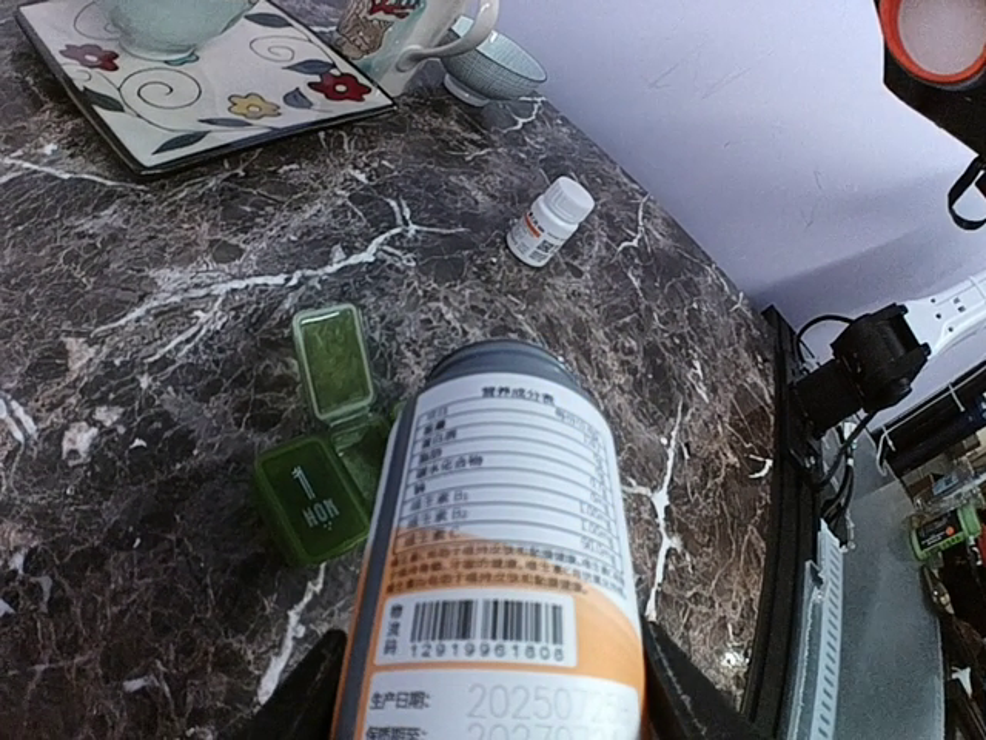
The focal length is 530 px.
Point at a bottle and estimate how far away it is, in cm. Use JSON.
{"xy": [560, 211], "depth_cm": 31.7}
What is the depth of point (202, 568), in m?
0.149
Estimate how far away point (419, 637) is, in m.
0.065
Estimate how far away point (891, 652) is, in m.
0.375
